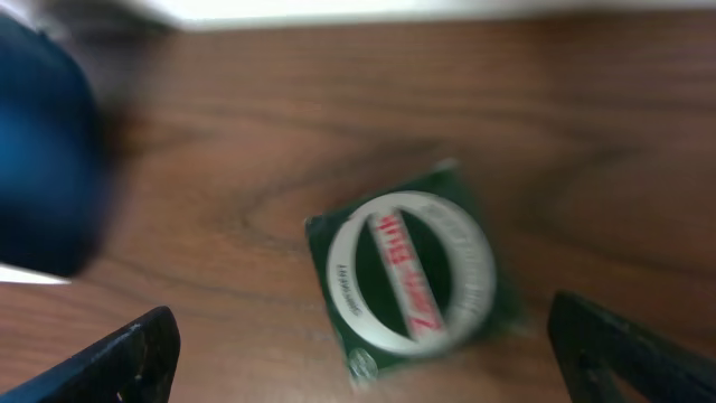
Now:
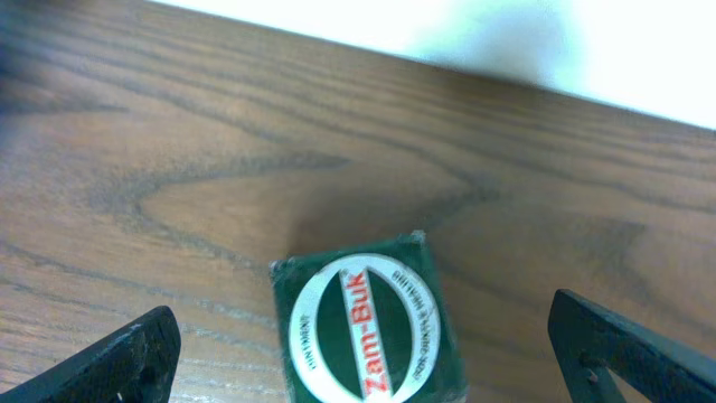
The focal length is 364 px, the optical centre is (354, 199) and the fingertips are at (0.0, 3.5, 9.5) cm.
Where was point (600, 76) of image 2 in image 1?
out of view
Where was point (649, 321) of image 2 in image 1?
out of view
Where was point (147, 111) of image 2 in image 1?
[238, 132]
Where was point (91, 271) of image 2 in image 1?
[214, 286]
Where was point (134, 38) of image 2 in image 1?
[220, 67]
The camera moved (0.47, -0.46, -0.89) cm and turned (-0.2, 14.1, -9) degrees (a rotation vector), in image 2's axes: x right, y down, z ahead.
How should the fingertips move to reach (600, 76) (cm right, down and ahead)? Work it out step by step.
Match in image 1: out of view, so can't triangulate
Depth ≈ 18.1 cm
Right of the camera ≈ 12.4 cm
Down from the camera ≈ -6.2 cm
Offset = (right, down, depth) − fingertips = (12.4, -6.2, 18.1) − (0.0, 3.5, 9.5) = (12.4, -9.7, 8.6) cm
Between the fingers? no
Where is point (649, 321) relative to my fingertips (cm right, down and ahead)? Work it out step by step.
Match in image 1: out of view, so can't triangulate
Depth ≈ 17.0 cm
Right of the camera ≈ 13.9 cm
Down from the camera ≈ 5.8 cm
Offset = (right, down, depth) − fingertips = (13.9, 5.8, 17.0) − (0.0, 3.5, 9.5) = (13.9, 2.3, 7.5) cm
Between the fingers? no
